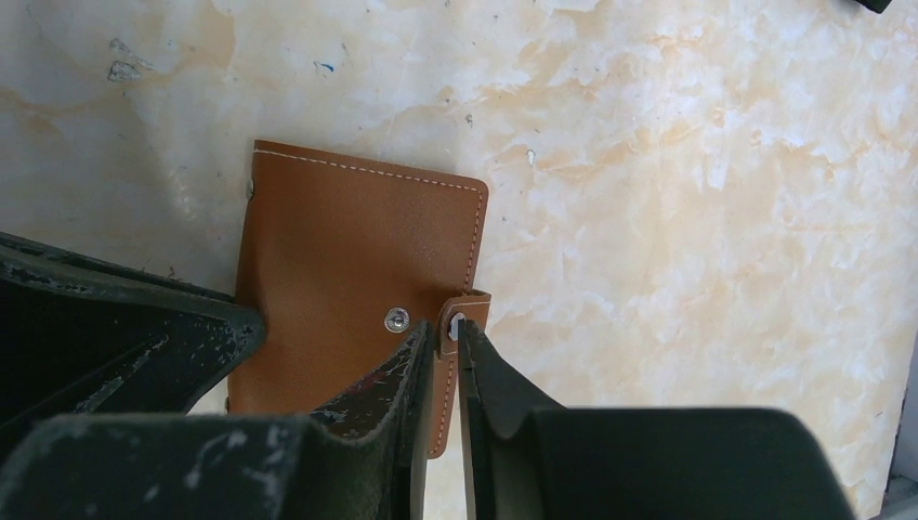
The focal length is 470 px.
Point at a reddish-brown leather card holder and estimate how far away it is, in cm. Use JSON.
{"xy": [362, 232], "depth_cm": 16.0}
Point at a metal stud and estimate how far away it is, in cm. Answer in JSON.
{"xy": [396, 316], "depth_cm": 16.9}
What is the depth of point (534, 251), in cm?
19.8
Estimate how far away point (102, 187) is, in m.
0.139
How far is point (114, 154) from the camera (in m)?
0.139
